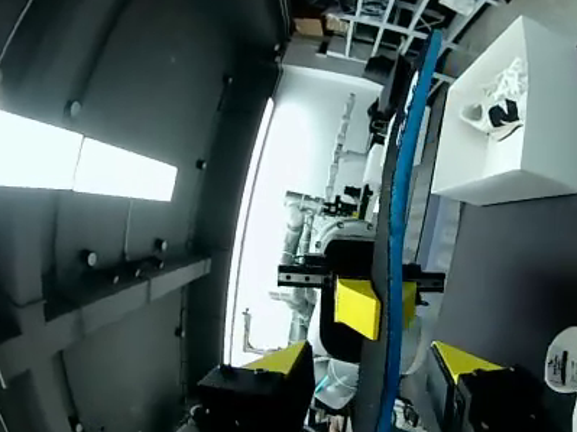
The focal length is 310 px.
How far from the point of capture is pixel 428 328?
0.847 meters

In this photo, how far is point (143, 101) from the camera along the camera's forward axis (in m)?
2.969

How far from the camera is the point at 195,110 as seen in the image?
4.167 metres

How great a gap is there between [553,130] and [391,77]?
3434 millimetres

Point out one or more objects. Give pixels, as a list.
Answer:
- insole [389,253]

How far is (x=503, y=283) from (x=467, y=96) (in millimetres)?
468

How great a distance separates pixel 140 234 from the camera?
3511 millimetres

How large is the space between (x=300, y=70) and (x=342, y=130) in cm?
163.2

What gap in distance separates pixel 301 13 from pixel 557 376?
502.8 centimetres

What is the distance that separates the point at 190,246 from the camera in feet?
16.281

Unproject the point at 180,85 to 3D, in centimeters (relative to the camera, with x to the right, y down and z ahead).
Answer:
(-150.2, -165.3, 354.5)

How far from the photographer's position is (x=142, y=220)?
11.498 ft

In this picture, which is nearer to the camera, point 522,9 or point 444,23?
point 522,9

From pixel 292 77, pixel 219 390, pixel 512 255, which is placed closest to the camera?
pixel 219 390

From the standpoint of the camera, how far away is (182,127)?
3.984 metres

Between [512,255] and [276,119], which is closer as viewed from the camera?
[512,255]

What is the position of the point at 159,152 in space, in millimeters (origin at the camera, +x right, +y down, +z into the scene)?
(-1689, -802, 3608)

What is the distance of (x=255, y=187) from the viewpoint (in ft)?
16.062
